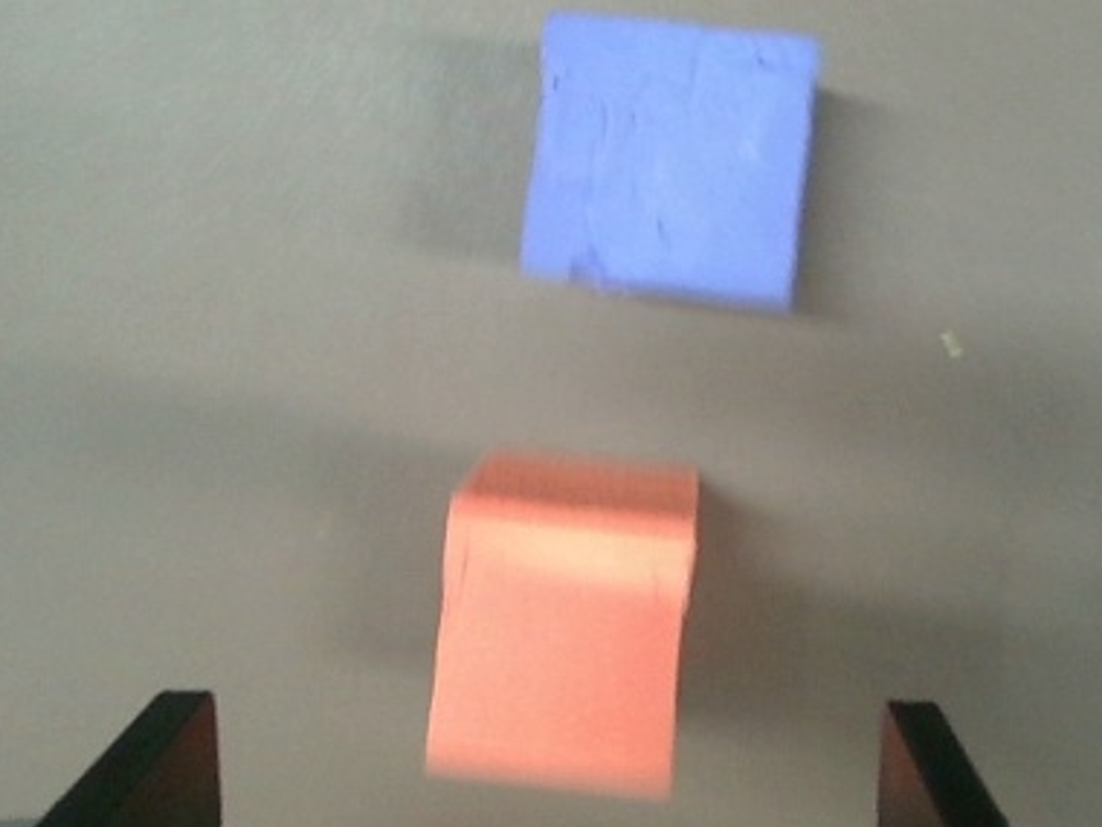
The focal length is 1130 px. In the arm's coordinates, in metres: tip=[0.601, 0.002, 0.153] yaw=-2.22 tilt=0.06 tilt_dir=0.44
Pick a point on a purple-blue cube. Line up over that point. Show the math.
Purple-blue cube: pixel (665, 187)
Spot straight below the gripper: (598, 585)
Error right in the image ≈ 0.017 m
Error up in the image ≈ 0.090 m
Image right, in the arm's axes = (cos(yaw), sin(yaw)) = (cos(-2.22), sin(-2.22)) = (-0.605, -0.797)
Image up, in the arm's axes = (-sin(yaw), cos(yaw)) = (0.797, -0.605)
Move = error right × image right + error up × image up = 0.017 × (-0.605, -0.797) + 0.090 × (0.797, -0.605) = (0.061, -0.068) m
New position = tip + move = (0.601, 0.002) + (0.061, -0.068) = (0.662, -0.066) m
Length of the move = √(0.061² + (-0.068)²) = 0.091 m
Already lined up (within 0.02 m)? 0.091 ≥ 0.02, so no
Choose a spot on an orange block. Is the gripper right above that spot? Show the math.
Orange block: pixel (569, 555)
Spot straight below the gripper: (598, 585)
Error right in the image ≈ -0.006 m
Error up in the image ≈ 0.007 m
Image right, in the arm's axes = (cos(yaw), sin(yaw)) = (cos(-2.22), sin(-2.22)) = (-0.605, -0.797)
Image up, in the arm's axes = (-sin(yaw), cos(yaw)) = (0.797, -0.605)
Move = error right × image right + error up × image up = -0.006 × (-0.605, -0.797) + 0.007 × (0.797, -0.605) = (0.009, 0.001) m
New position = tip + move = (0.601, 0.002) + (0.009, 0.001) = (0.610, 0.003) m
Length of the move = √(0.009² + 0.001²) = 0.009 m
Lined up (within 0.02 m)? 0.009 < 0.02, so yes
